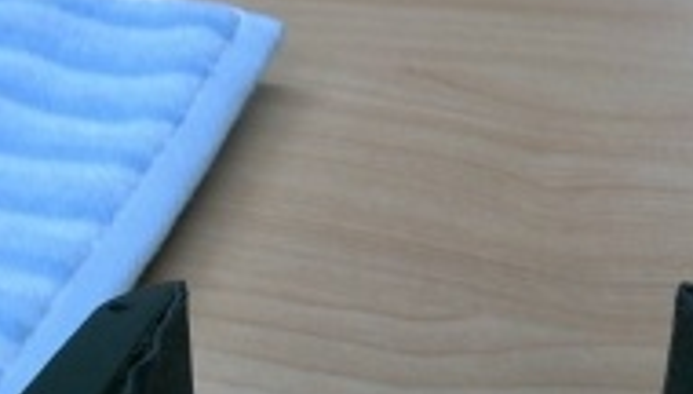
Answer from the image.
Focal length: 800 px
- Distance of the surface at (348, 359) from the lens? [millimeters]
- 178 mm.
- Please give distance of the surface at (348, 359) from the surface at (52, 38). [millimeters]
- 136 mm.
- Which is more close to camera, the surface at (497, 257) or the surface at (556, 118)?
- The surface at (497, 257).
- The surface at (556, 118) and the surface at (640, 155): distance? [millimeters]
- 27 mm.
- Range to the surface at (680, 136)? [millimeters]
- 225 mm.
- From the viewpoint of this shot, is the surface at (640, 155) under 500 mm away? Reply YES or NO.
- YES.
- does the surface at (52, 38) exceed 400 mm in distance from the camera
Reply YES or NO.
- NO.
